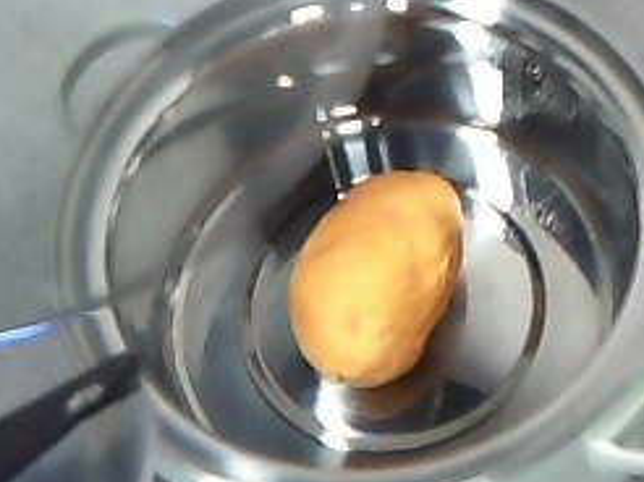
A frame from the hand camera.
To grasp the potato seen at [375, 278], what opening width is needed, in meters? about 0.063 meters
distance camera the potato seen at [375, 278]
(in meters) about 0.460 meters
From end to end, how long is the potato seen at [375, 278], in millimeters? about 93 millimeters
